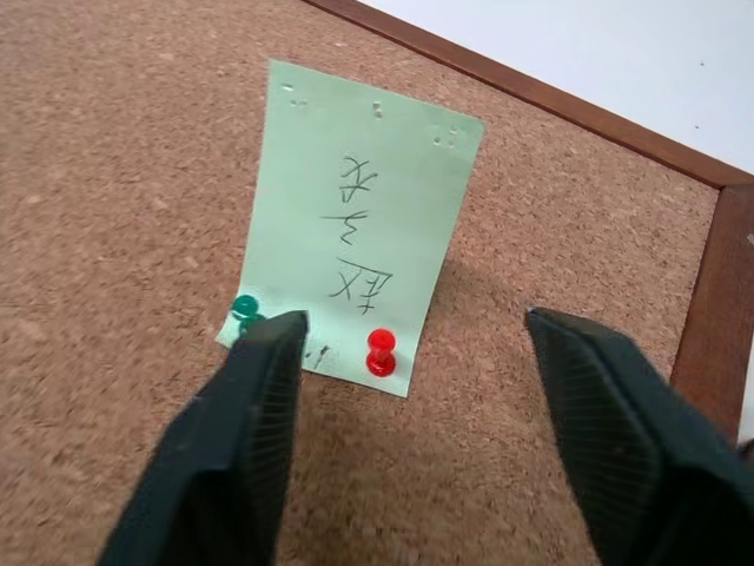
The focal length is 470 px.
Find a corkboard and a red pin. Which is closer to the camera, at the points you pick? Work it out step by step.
Corkboard: at (119, 177), depth ~ 14.6 cm
Red pin: at (379, 351), depth ~ 11.5 cm
Compare the depths: 11.5 < 14.6
Closer to the camera: red pin
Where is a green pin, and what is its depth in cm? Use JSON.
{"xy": [245, 309], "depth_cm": 11.1}
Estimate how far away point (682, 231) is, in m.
0.164
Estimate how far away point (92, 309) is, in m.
0.118
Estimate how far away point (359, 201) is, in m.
0.110
